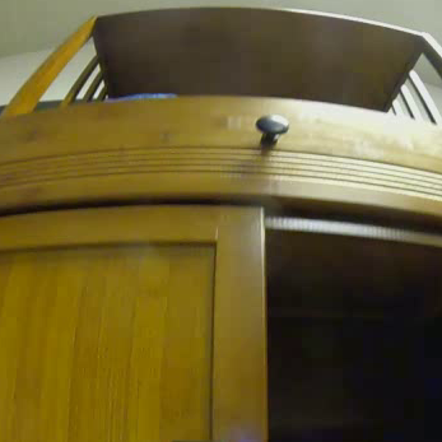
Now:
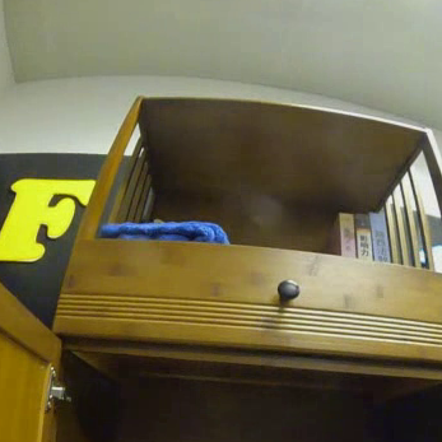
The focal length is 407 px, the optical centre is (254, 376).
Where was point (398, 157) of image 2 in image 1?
[395, 63]
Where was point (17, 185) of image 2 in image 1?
out of view
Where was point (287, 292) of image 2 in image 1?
[270, 128]
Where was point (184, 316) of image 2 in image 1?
[116, 169]
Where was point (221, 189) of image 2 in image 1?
hidden
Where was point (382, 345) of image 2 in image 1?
[421, 202]
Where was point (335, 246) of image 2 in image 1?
hidden
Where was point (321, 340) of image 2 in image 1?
[326, 189]
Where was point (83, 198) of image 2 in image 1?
hidden
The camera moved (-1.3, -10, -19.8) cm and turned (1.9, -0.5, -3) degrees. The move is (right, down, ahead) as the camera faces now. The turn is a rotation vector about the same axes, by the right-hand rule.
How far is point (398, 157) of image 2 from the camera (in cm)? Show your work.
Match in image 1: (395, 63)
Lens distortion: too large to triangulate
Depth by eye ≈ 74.8 cm
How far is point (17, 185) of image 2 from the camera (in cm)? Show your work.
Match in image 1: out of view, so can't triangulate
Depth by eye ≈ 95.1 cm
